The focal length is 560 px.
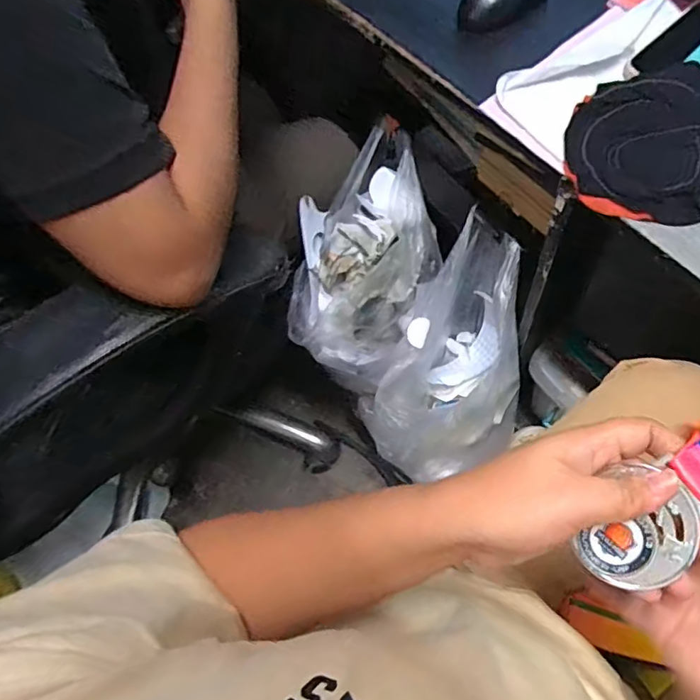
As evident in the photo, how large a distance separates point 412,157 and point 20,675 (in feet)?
2.105

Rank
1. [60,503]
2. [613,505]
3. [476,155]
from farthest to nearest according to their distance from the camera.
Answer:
[60,503]
[476,155]
[613,505]

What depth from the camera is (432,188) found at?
2.373 feet

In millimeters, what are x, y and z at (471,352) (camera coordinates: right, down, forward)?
(191, 3, 811)

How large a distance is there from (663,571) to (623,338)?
0.526m

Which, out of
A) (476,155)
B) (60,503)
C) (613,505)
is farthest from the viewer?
(60,503)

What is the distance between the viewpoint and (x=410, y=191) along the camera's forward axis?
71.9 centimetres

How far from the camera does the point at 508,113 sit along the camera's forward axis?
509mm

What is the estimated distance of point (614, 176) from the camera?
1.496 ft

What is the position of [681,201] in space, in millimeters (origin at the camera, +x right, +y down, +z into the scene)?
(291, -131, 439)

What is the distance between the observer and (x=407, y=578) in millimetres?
300

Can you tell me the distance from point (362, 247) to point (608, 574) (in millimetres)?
544

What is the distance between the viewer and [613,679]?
1.233 ft

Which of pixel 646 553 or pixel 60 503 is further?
pixel 60 503

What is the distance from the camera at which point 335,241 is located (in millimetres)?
750

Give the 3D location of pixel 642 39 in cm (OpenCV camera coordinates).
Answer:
(29.5, -31.2, 50.9)

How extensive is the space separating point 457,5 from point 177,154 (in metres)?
0.369

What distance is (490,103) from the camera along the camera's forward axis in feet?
1.691

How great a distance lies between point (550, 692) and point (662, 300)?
542 millimetres

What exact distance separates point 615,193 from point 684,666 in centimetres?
36.4

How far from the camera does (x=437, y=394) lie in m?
0.788
